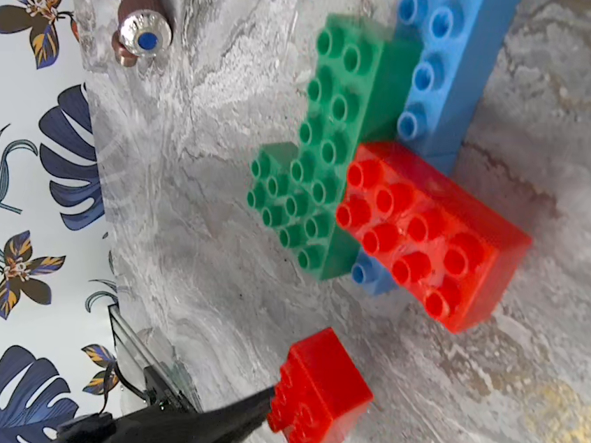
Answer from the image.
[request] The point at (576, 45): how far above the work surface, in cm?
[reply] About 0.0 cm
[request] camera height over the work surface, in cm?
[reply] About 15.5 cm
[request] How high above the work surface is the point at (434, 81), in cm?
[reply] About 2.3 cm
